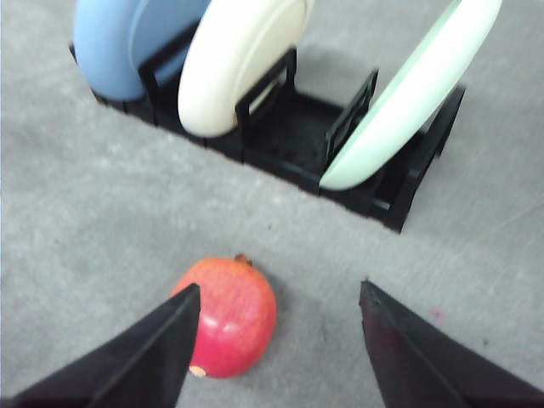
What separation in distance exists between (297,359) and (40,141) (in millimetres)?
384

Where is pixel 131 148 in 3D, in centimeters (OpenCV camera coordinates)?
(-16.6, -6.1, 43.3)

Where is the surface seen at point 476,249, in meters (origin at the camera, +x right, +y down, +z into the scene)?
(0.169, 0.040, 0.331)

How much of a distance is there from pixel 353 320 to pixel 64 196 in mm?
312

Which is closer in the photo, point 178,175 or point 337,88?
point 178,175

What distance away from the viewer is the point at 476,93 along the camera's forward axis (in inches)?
17.69

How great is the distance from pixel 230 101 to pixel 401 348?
28.5cm

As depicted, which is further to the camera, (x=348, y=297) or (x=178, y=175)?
(x=178, y=175)

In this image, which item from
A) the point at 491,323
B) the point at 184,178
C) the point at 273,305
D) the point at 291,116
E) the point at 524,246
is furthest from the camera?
the point at 291,116

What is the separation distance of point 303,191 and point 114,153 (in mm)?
218

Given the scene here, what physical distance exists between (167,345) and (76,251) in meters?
0.308

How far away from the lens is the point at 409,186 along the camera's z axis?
0.297 m

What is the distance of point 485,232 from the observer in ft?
1.116

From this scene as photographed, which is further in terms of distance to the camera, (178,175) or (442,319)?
(178,175)

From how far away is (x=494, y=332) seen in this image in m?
0.290

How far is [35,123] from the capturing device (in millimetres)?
471

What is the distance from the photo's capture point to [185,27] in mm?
432

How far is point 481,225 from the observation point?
0.345 metres

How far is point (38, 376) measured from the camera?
0.964 feet

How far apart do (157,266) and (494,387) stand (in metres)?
0.311

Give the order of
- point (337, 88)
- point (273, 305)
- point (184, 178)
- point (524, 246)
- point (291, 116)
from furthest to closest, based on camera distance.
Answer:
1. point (337, 88)
2. point (291, 116)
3. point (184, 178)
4. point (524, 246)
5. point (273, 305)

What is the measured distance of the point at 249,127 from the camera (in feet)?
1.272

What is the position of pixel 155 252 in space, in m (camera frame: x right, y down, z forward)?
(-0.112, 0.045, 0.350)
